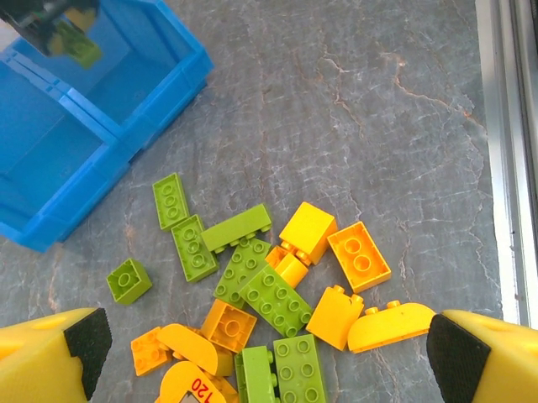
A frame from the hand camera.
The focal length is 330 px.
In the picture, would the orange block @ (365,268) be moved right or left to get to the green brick @ (224,234)?
a. right
b. left

b

Does the orange brick @ (227,327) lie more than 110mm away from the gripper's fingertips in a direct line?
a. Yes
b. No

a

vertically in the picture, does the green brick @ (224,234) go down or up to reach the orange brick @ (227,327)?
a. down
b. up

a

